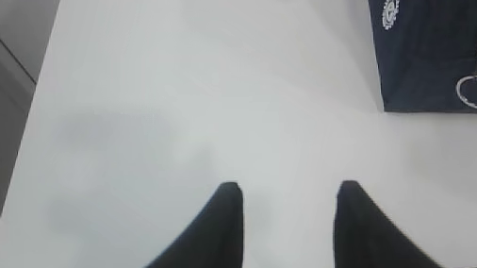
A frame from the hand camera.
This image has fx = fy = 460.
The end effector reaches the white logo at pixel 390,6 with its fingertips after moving 3.5 in right, 0.0 in up and 11.4 in forward.
